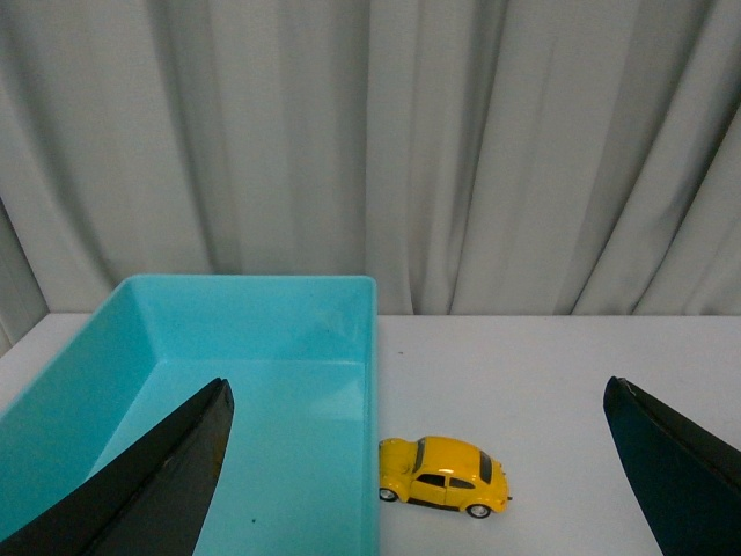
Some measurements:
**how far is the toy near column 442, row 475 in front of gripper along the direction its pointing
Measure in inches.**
About 5.8 in, forward only.

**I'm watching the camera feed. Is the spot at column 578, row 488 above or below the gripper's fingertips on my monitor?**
In the camera image, the spot at column 578, row 488 is below the gripper's fingertips.

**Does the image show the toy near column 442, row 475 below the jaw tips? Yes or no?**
Yes.

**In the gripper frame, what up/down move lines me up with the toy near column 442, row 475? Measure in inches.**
Move 8.8 in down.

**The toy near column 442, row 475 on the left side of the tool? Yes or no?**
No.

